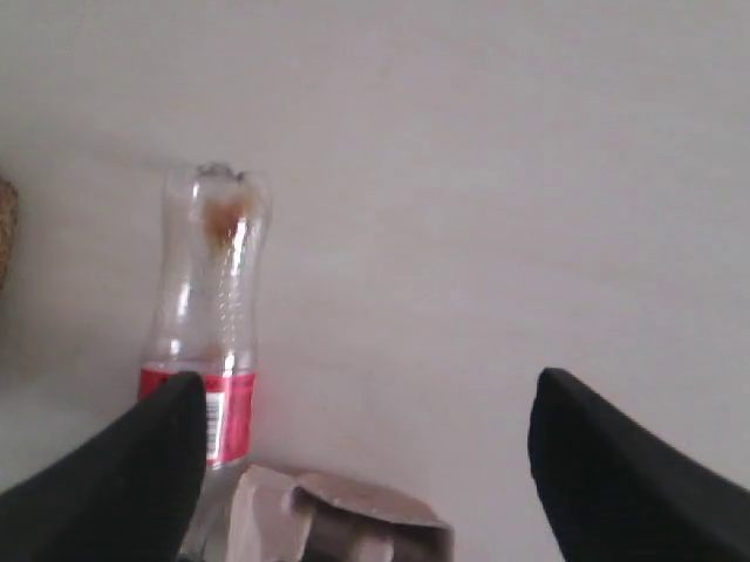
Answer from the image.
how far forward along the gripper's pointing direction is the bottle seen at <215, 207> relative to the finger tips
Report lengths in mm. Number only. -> 254
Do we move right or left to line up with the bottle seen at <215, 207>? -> left
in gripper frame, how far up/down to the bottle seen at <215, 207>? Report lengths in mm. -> down 26
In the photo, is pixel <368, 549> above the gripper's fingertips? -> no
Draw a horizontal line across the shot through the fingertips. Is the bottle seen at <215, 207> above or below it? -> above
